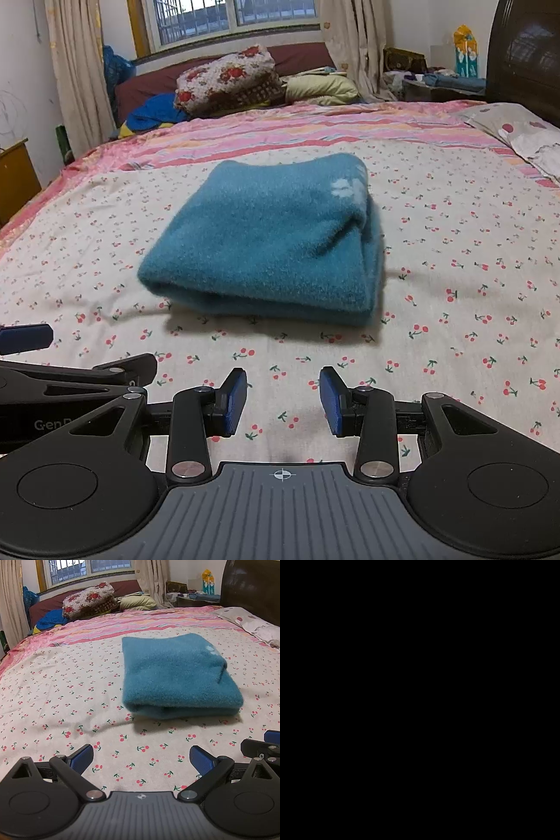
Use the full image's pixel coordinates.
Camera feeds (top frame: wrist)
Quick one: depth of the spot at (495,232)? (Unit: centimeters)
36.1 centimeters.
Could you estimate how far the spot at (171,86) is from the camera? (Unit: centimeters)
182.3 centimeters.
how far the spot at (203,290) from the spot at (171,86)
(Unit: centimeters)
216.1 centimeters.
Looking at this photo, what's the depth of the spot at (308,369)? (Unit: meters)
0.246 meters.
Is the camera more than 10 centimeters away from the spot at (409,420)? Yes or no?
No.
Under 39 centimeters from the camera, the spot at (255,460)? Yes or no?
Yes.
